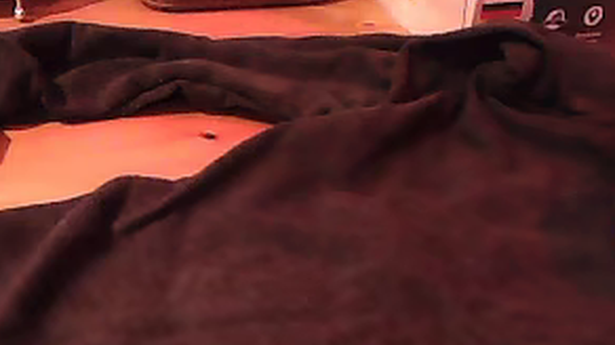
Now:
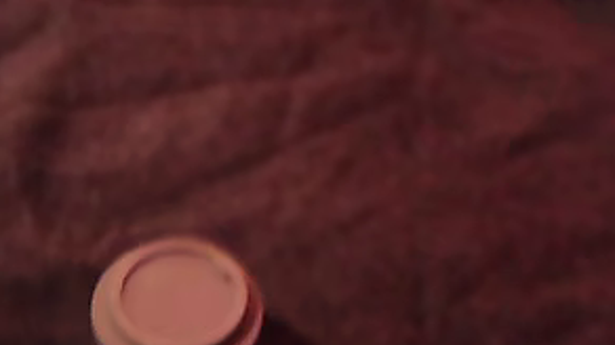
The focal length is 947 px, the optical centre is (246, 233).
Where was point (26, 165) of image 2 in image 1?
out of view
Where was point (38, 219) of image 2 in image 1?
out of view
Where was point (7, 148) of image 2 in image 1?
out of view
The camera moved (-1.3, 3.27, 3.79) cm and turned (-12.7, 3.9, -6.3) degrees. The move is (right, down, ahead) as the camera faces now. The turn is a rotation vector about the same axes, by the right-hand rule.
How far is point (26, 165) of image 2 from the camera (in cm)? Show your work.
Match in image 1: out of view, so can't triangulate
Depth by eye ~ 26.5 cm
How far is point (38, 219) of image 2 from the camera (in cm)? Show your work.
Match in image 1: out of view, so can't triangulate
Depth by eye ~ 25.3 cm
